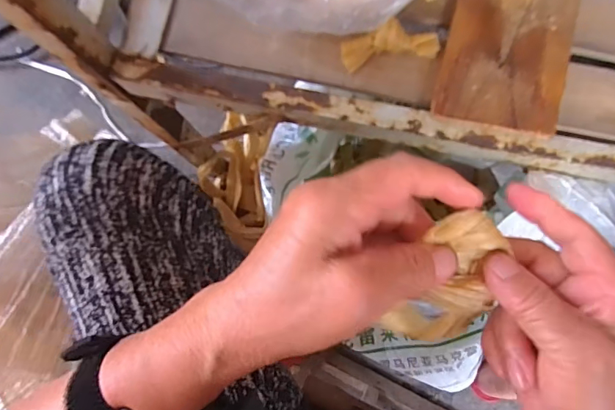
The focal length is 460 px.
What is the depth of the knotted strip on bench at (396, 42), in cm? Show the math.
Endpoints: (340, 51), (437, 34)
Real size ≈ 8.1 cm
Apparent size = √((437 − 340)² + (51 − 34)²) = 98 px
Depth = focal length × real size ÷ apparent size = 460 × 8.1 ÷ 98 = 38.0 cm
